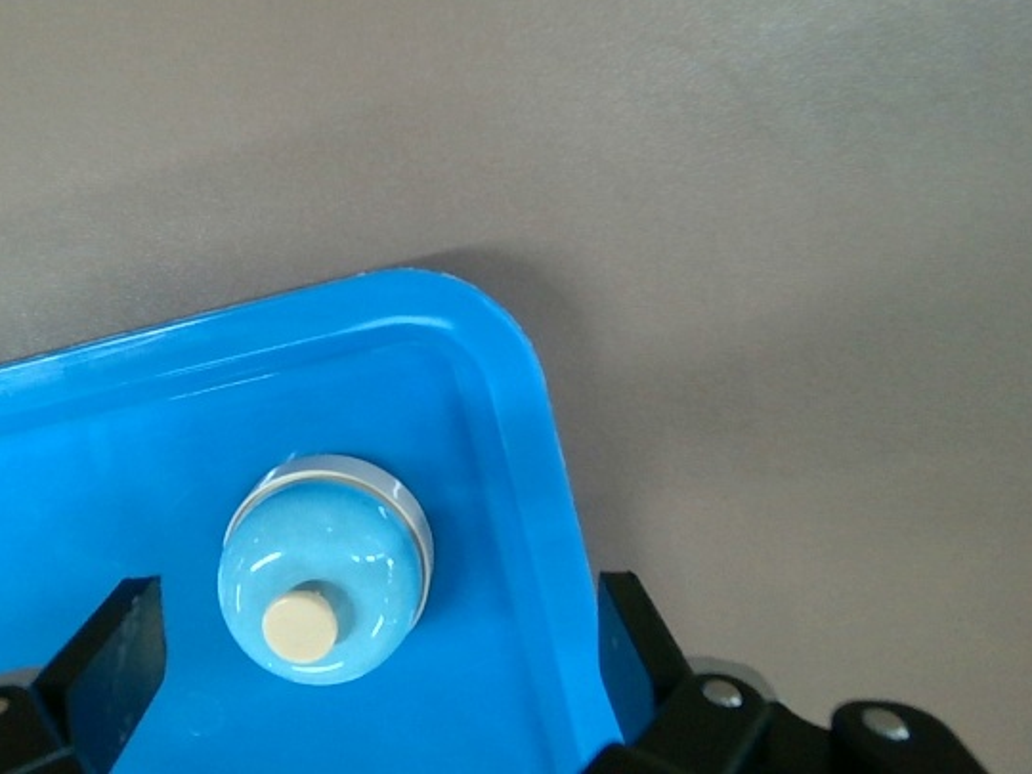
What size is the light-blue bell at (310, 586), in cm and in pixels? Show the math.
True size ≈ 6.2 cm
Endpoints: (255, 662), (392, 478)
Apparent size = √((392 - 255)² + (662 - 478)²) = 229 px
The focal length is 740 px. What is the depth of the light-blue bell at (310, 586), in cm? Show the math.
Depth = focal length × true size / apparent size = 740 × 6.2 / 229 = 20.0 cm
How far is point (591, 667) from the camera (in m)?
0.198
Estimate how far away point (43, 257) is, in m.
0.229
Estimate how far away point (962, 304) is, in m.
0.205
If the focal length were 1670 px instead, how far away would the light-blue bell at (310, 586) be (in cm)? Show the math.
Depth = focal length × true size / apparent size = 1670 × 6.2 / 229 = 45.2 cm
